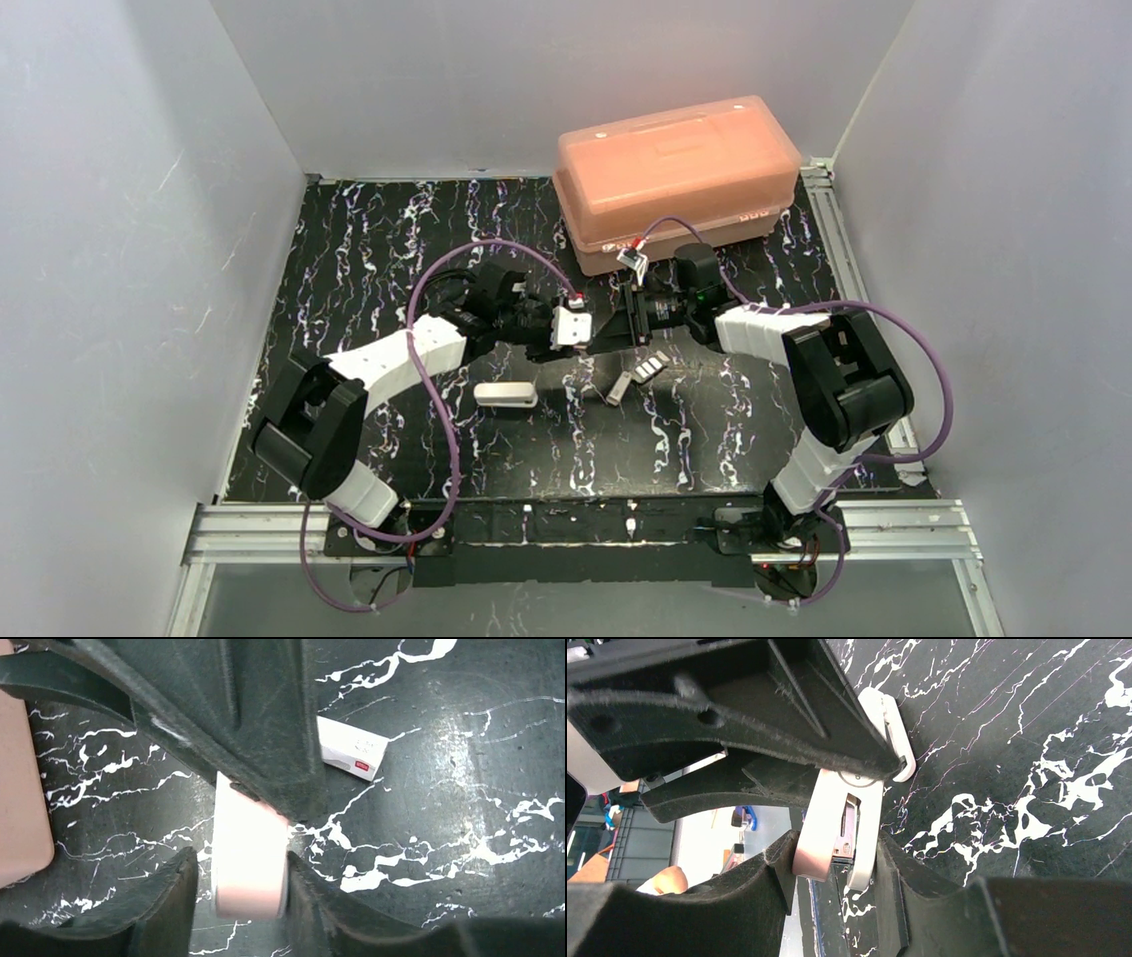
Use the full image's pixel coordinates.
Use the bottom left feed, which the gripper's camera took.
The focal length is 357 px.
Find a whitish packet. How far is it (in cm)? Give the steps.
Position in the image: (350, 748)
Edges: (339, 768), (354, 727)
Span in pixels = sqrt((354 - 339)^2 + (768 - 727)^2) = 44 px
Actual span ≈ 2.7 cm
Depth = focal length * actual span / span in pixels = 357 * 2.7 / 44 = 21.9 cm
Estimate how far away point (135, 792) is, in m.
0.290
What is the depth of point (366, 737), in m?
0.210
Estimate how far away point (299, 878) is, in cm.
10.9
